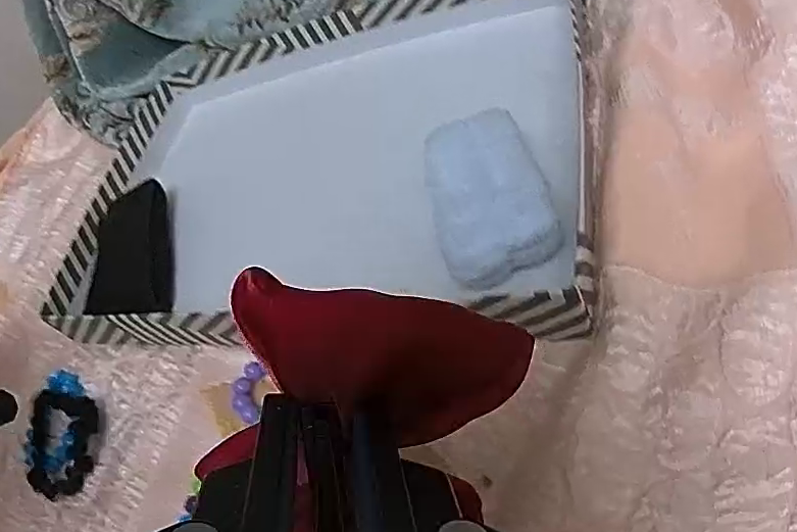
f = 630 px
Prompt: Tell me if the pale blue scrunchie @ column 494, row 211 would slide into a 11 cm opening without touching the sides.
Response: yes

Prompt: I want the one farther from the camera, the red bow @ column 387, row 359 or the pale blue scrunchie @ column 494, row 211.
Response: the pale blue scrunchie

